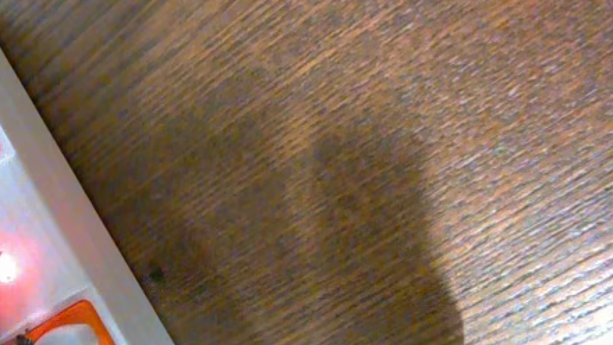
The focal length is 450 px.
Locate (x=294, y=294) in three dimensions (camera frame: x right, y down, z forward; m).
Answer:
(-0.003, 0.030, 0.109)

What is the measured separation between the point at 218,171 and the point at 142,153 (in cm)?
2.1

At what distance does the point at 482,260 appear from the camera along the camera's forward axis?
0.104 metres

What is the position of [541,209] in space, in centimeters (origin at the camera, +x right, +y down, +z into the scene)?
(5.0, 0.8, 10.2)

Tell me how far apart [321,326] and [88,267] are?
56 mm

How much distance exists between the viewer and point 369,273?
10.7 cm

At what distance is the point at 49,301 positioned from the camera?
92mm

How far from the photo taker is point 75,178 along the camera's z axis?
4.44 inches

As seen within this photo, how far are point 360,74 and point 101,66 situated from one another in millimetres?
66

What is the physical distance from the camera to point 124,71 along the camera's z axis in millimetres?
114

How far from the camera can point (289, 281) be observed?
10.9 centimetres

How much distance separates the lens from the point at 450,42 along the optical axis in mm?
104

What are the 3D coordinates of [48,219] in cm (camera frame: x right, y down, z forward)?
(-5.8, 1.0, 9.5)

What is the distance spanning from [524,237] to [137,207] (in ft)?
0.302

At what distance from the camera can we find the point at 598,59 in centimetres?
10.1

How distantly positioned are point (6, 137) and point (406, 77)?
0.299 ft

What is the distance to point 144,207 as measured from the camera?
114 millimetres

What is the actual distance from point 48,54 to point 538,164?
0.404 feet
